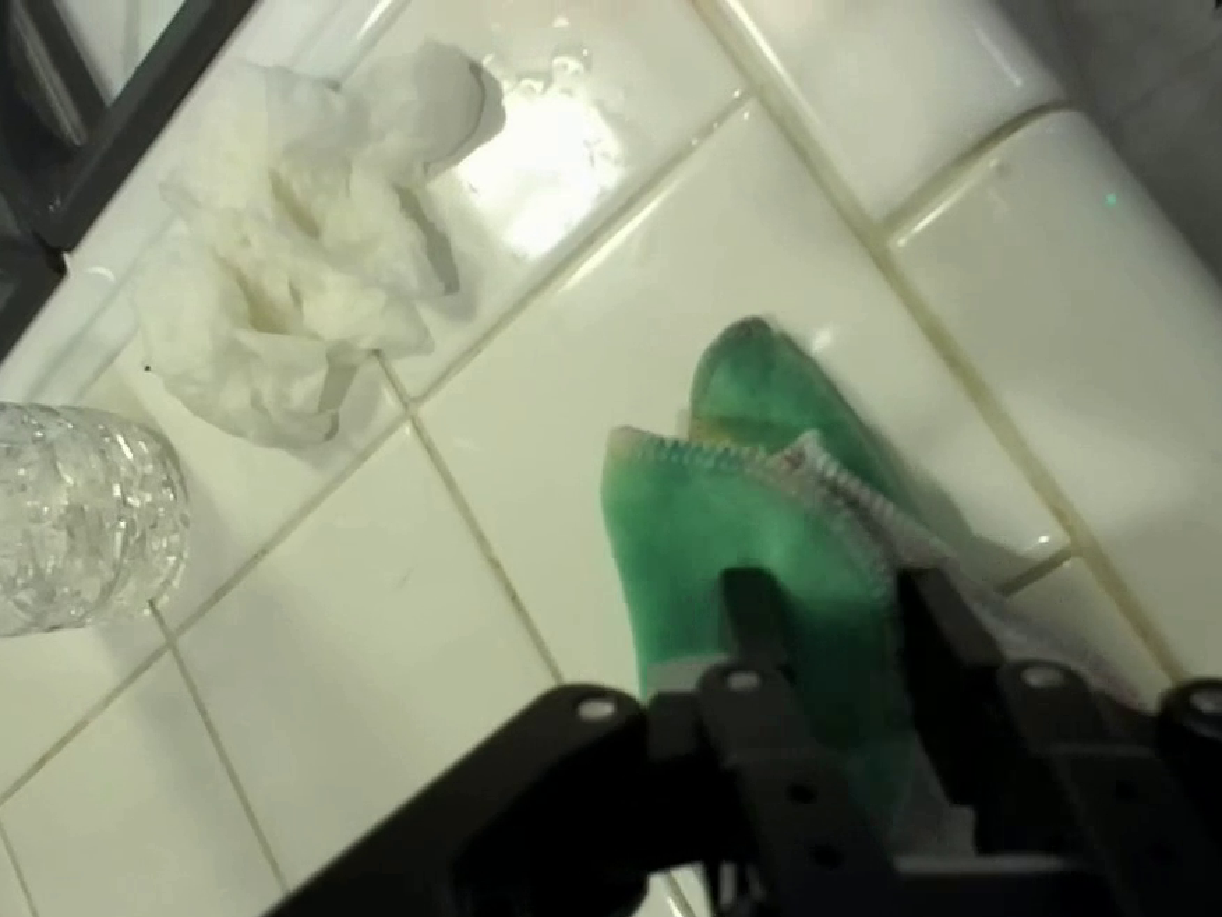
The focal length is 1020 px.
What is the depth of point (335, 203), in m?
0.253
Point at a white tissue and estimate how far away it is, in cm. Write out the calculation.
Position in the image: (290, 274)
Edge pixels: (254, 442), (344, 93)
Size in the image = √((344 − 254)² + (442 − 93)²) = 360 px
True size ≈ 9.0 cm
Distance from the camera = focal length × true size ÷ size in the image = 1020 × 9.0 ÷ 360 = 25.5 cm
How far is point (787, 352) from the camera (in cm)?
20.7
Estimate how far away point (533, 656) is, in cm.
24.5
